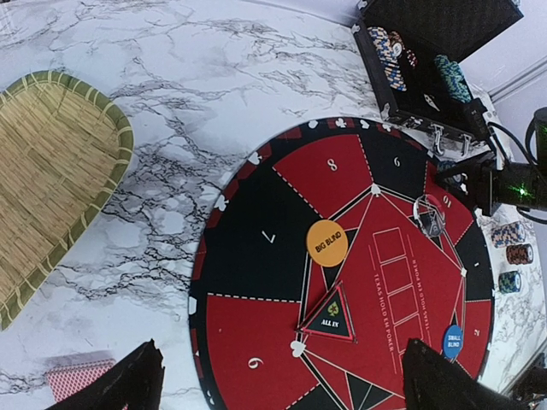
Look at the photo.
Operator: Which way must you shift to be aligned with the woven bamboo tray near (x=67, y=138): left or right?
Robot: My answer: left.
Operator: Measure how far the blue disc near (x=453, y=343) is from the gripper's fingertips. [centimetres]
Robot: roughly 36.1 centimetres
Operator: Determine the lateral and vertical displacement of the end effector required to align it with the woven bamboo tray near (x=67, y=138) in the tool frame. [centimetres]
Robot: The gripper should go 19.8 centimetres left and 5.9 centimetres up.
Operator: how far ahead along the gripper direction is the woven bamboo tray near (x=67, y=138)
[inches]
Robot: Roughly 6.2 inches.
